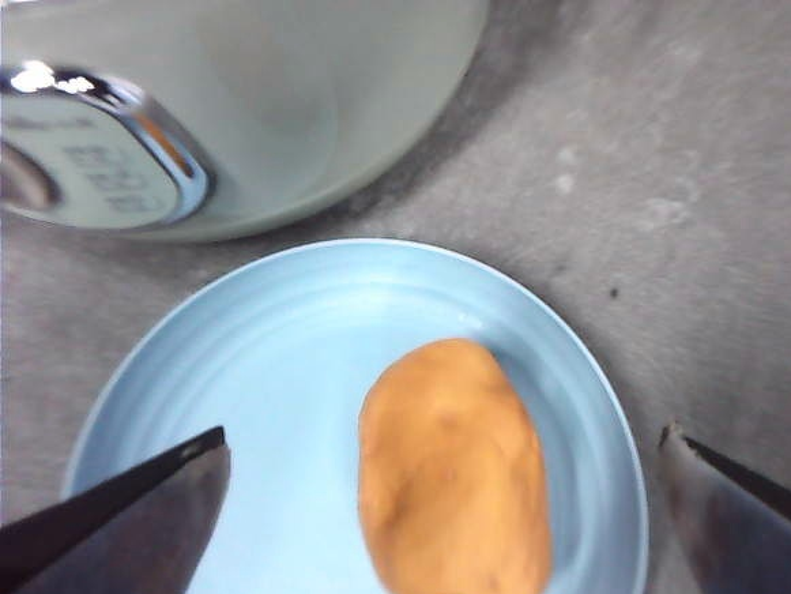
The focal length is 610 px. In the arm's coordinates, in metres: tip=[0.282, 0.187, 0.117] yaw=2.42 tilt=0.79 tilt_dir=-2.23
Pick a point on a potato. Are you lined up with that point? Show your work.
Potato: at (455, 478)
Where the gripper would land if it went straight down: (453, 479)
Error right in the picture ≈ 0.001 m
Error up in the picture ≈ 0.001 m
Picture right, in the arm's axes = (cos(yaw), sin(yaw)) = (cos(2.42), sin(2.42)) = (-0.751, 0.661)
Picture up, in the arm's axes = (-sin(yaw), cos(yaw)) = (-0.661, -0.751)
Move = error right * picture right + error up * picture up = 0.001 * (-0.751, 0.661) + 0.001 * (-0.661, -0.751) = (-0.001, 0.000) m
New position = tip + move = (0.282, 0.187) + (-0.001, 0.000) = (0.281, 0.187) m
Distance to move = sqrt((-0.001)^2 + 0.000^2) = 0.001 m
Lined up (within 0.02 m)? 0.001 < 0.02, so yes
